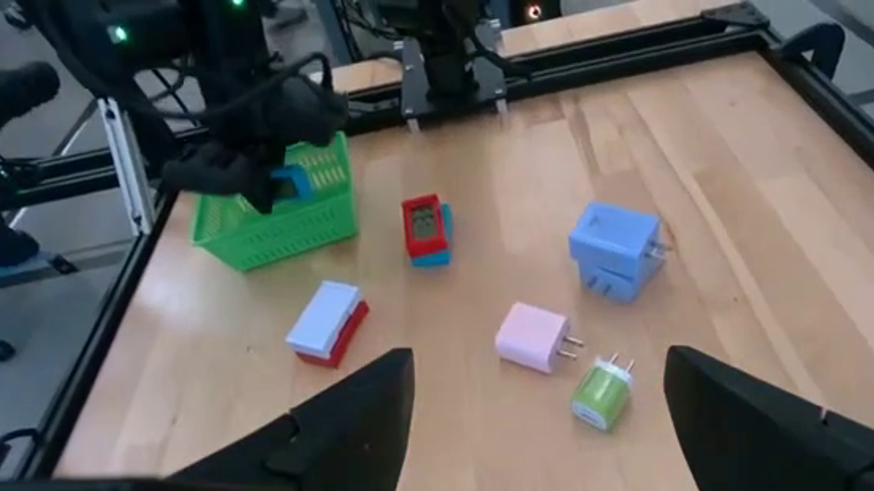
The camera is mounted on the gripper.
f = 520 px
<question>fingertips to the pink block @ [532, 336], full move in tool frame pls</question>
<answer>right by 1.3 centimetres, down by 11.0 centimetres and forward by 23.7 centimetres</answer>
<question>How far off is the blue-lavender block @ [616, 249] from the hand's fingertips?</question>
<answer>27.4 centimetres</answer>
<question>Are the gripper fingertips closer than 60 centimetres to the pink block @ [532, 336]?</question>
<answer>yes</answer>
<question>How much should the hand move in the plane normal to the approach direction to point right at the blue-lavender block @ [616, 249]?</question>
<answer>right by 7.3 centimetres and down by 5.2 centimetres</answer>
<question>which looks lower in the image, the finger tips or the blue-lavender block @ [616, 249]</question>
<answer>the finger tips</answer>
